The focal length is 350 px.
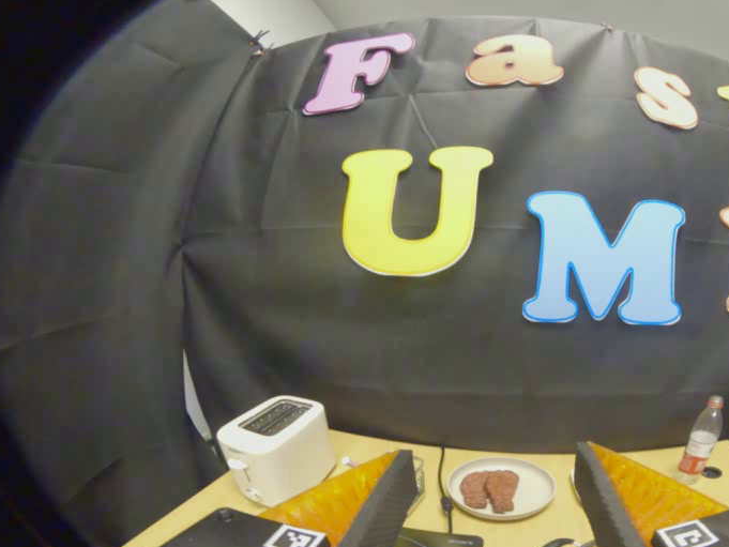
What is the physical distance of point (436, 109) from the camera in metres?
0.701

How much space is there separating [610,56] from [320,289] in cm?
99.6

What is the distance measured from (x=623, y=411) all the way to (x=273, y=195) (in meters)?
0.994

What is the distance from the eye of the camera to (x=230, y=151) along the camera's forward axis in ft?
2.841

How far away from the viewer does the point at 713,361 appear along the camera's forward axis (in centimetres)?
40.8

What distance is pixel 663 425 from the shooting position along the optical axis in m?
0.450

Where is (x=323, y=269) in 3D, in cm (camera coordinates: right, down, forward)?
(-9.1, -1.1, 74.2)

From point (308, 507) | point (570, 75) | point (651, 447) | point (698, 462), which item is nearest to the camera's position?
point (308, 507)

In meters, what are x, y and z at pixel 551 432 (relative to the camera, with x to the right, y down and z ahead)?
(0.377, 0.396, 0.569)

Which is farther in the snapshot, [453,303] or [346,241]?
[346,241]

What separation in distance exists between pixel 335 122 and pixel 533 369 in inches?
31.80

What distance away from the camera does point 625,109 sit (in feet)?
1.719

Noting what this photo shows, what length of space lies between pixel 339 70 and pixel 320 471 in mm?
1111

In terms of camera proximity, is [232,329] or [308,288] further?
[232,329]

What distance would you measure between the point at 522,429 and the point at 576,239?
0.483 meters

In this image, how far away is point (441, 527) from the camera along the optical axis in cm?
40.5

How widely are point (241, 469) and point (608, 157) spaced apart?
978 mm

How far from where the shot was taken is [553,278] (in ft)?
1.920

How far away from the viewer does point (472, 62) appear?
2.232 ft

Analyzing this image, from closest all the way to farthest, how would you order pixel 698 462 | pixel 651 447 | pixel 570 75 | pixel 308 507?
pixel 308 507, pixel 698 462, pixel 651 447, pixel 570 75

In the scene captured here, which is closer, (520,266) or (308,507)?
(308,507)

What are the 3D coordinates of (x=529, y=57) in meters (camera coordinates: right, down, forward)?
(0.337, -0.645, 0.621)

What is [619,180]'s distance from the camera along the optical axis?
1.753 feet
